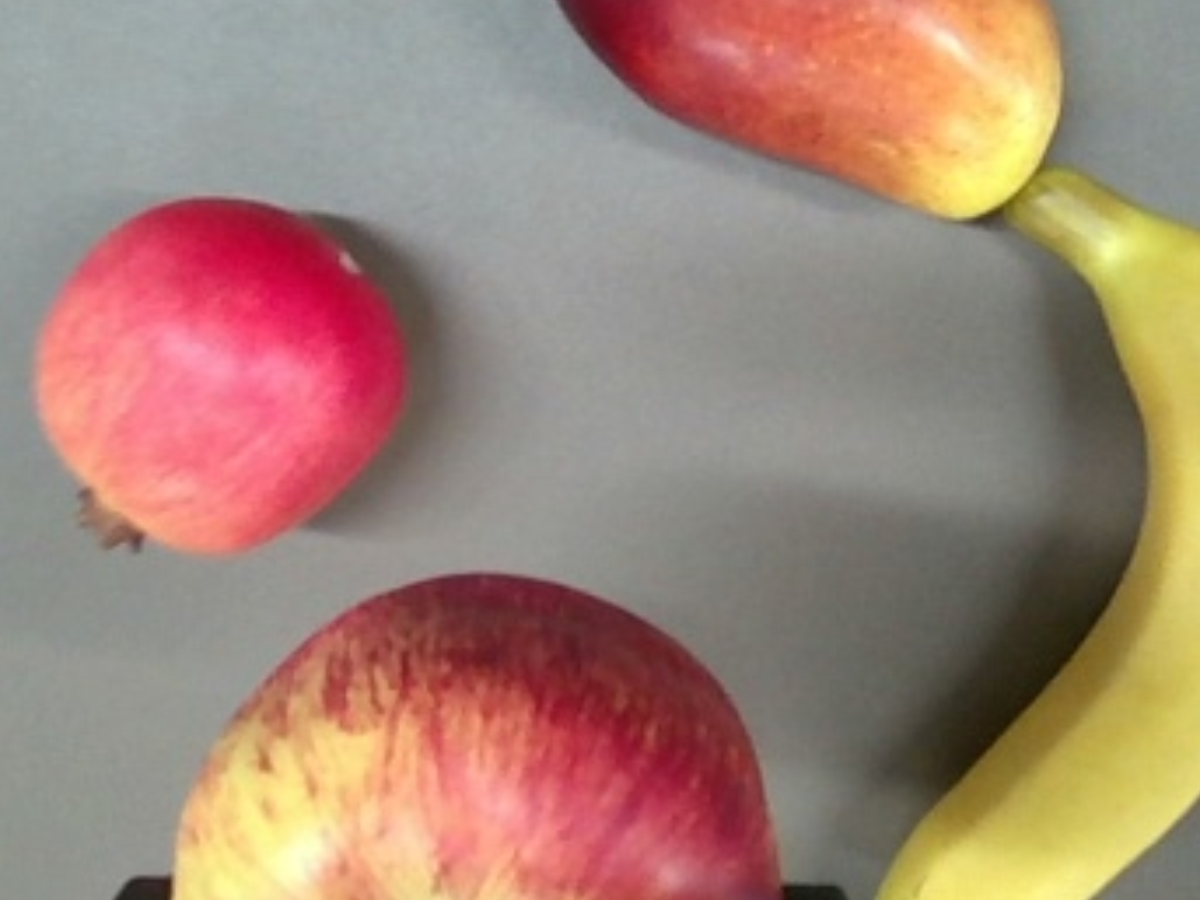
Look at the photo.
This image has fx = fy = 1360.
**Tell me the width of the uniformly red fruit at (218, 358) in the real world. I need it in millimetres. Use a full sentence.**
The uniformly red fruit at (218, 358) is roughly 78 mm across.

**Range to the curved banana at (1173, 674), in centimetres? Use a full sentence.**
Relative to the camera, the curved banana at (1173, 674) sits at a depth of 29.1 cm.

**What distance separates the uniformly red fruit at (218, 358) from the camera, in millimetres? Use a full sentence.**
Along the camera's viewing axis, the uniformly red fruit at (218, 358) is 276 mm out.

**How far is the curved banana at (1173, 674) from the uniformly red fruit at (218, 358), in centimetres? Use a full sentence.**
The vector from the curved banana at (1173, 674) to the uniformly red fruit at (218, 358) has a length of 21.2 cm.

